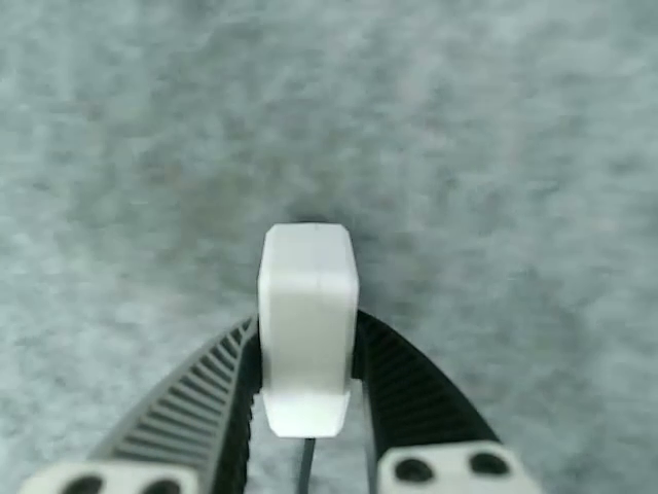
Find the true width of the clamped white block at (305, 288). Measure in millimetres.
Best guess: 22 mm.
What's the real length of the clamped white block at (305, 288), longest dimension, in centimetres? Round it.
About 6 cm, I think.
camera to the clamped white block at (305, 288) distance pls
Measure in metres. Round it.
It's 0.10 m away.
